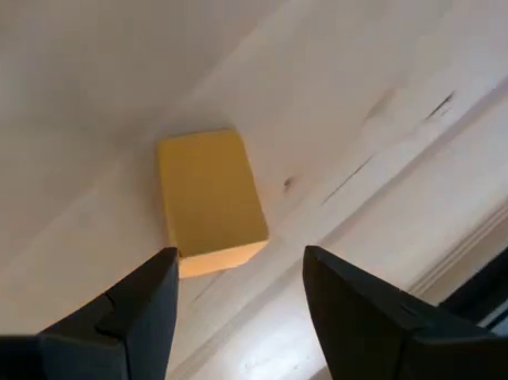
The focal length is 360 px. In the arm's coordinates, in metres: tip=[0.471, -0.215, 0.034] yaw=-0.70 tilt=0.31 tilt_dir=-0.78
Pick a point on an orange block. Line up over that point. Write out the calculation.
Orange block: pixel (210, 199)
Spot straight below the gripper: (237, 251)
Error right in the image ≈ -0.005 m
Error up in the image ≈ 0.014 m
Image right, in the arm's axes = (cos(yaw), sin(yaw)) = (cos(-0.70), sin(-0.70)) = (0.765, -0.644)
Image up, in the arm's axes = (-sin(yaw), cos(yaw)) = (0.644, 0.765)
Move = error right × image right + error up × image up = -0.005 × (0.765, -0.644) + 0.014 × (0.644, 0.765) = (0.005, 0.014) m
Goal = tip + move = (0.471, -0.215) + (0.005, 0.014) = (0.476, -0.201) m
Length of the move = √(0.005² + 0.014²) = 0.015 m
Lined up before moving (within 0.02 m)? 0.015 < 0.02, so yes
